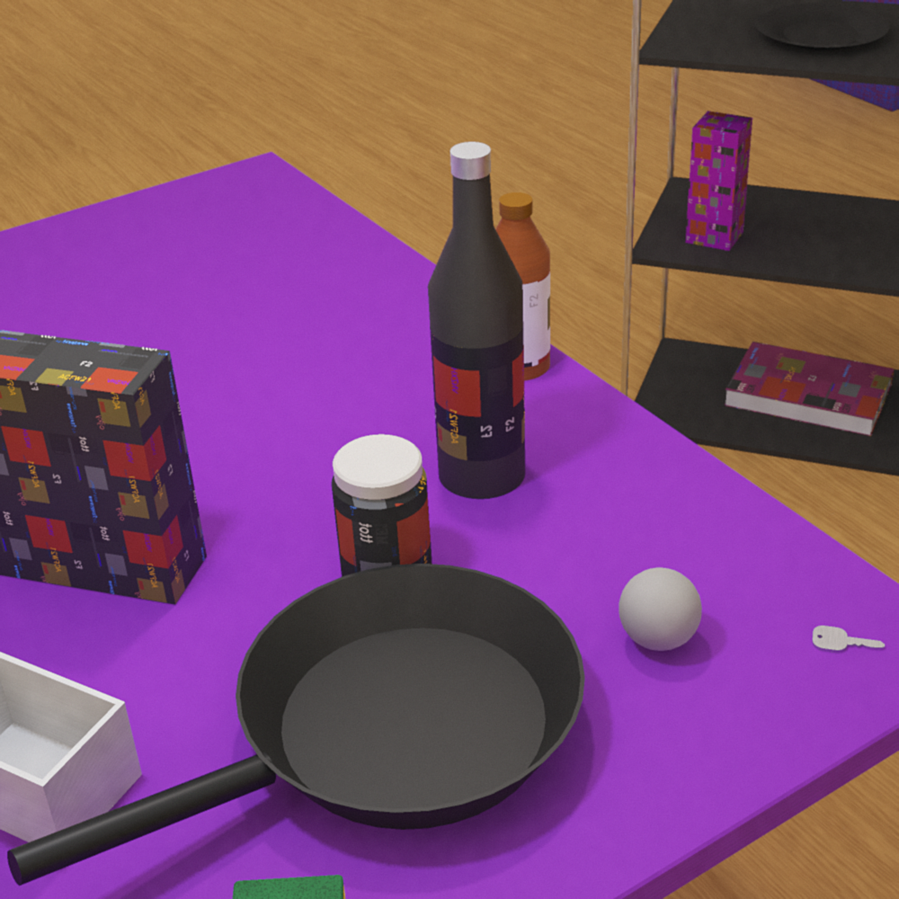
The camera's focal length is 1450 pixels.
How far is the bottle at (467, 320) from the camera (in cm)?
115.4
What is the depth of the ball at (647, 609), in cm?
103.1
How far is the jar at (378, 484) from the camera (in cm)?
111.5
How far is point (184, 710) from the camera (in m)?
1.041
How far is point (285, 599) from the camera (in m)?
1.135
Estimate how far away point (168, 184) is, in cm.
177.1
